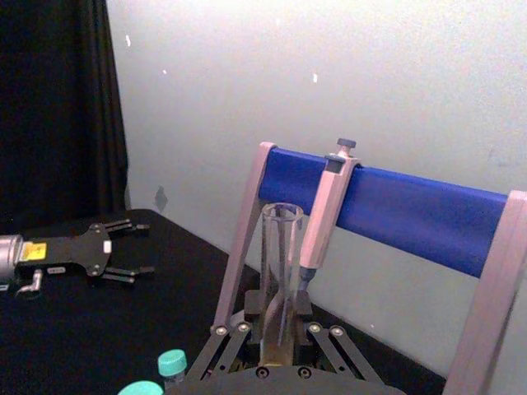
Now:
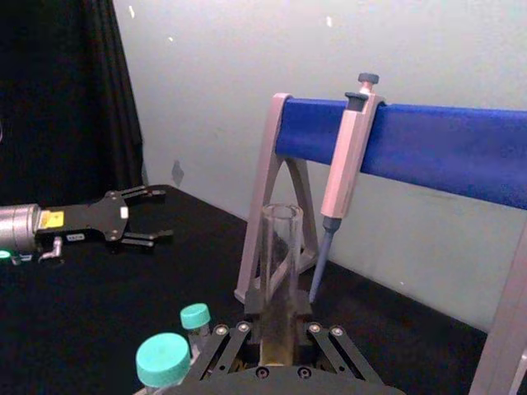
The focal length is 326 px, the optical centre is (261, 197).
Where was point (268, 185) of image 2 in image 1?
[249, 228]
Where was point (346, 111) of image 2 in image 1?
[325, 171]
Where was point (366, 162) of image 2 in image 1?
[341, 218]
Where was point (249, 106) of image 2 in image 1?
[236, 144]
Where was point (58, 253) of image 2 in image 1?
[37, 287]
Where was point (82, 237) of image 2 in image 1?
[63, 270]
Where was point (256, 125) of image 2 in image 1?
[241, 163]
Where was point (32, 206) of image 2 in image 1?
[15, 237]
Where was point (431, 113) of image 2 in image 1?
[401, 181]
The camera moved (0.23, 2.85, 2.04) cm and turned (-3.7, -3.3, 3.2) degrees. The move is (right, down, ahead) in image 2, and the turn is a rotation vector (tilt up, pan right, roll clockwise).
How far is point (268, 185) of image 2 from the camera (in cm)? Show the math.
In image 1: (249, 228)
Lens distortion: small
Corrected for the turn = (249, 228) rotated by (3.7, 3.3, -3.2) degrees = (269, 207)
Parallax in y = 207 - 185 = 22 px
Pixels from centre = 207 - 197 = 10 px
Depth = (focal length * move down - pixels from centre * move ahead) / parallax = (326 * 2.85 - 10 * 2.04) / 22 = (929.1 - 20.4) / 22 = 908.7 / 22 = 41.3 cm
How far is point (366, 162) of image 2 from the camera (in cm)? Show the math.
In image 1: (341, 218)
Lens distortion: small
Corrected for the turn = (341, 218) rotated by (3.7, 3.3, -3.2) degrees = (362, 192)
Parallax in y = 192 - 162 = 30 px
Pixels from centre = 192 - 197 = -5 px
Depth = (focal length * move down - pixels from centre * move ahead) / parallax = (326 * 2.85 - (-5) * 2.04) / 30 = (929.1 - (-10.2)) / 30 = 939.3 / 30 = 31.3 cm
